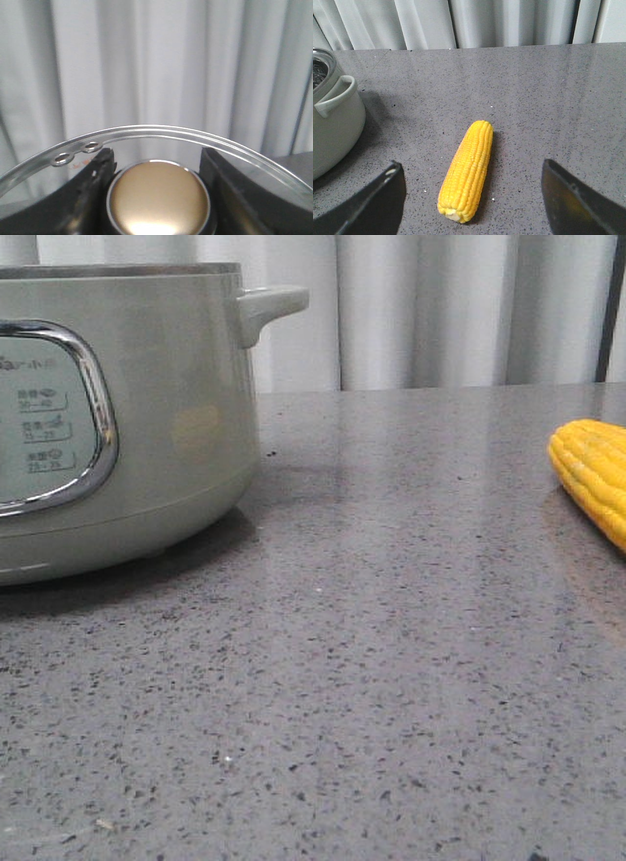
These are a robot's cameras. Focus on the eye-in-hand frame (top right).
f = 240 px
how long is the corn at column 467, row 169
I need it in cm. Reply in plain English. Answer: Judging from the image, the corn at column 467, row 169 is about 15.3 cm long.
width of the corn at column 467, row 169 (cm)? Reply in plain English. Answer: In reality, the corn at column 467, row 169 is 4.9 cm wide.
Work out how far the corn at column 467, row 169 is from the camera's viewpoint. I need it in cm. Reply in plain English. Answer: The distance between the lens and the corn at column 467, row 169 is 30.5 cm.
